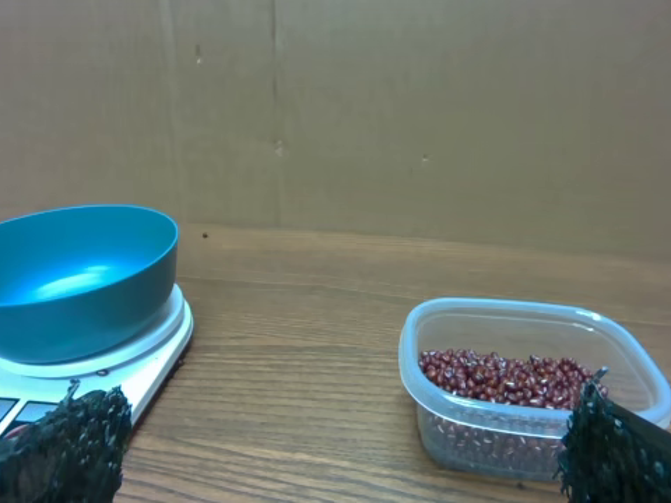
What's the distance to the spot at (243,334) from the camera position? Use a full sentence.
The depth of the spot at (243,334) is 422 mm.
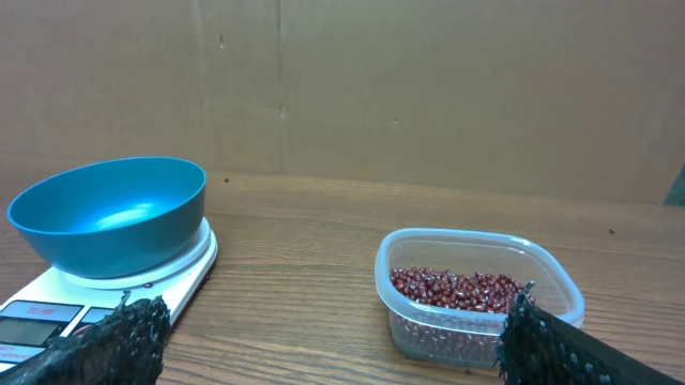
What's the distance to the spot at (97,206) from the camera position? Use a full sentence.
The depth of the spot at (97,206) is 391 mm.
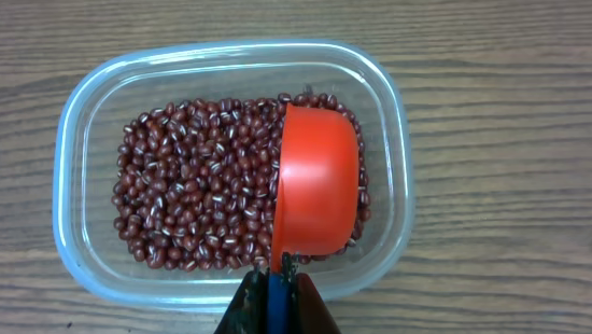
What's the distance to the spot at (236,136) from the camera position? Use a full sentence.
The depth of the spot at (236,136) is 182 mm.
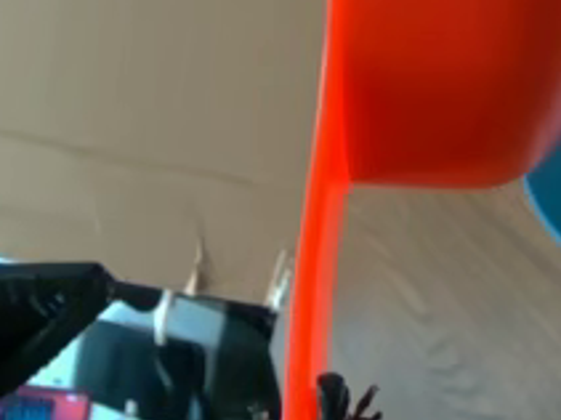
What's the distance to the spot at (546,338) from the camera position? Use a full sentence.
The depth of the spot at (546,338) is 432 mm.
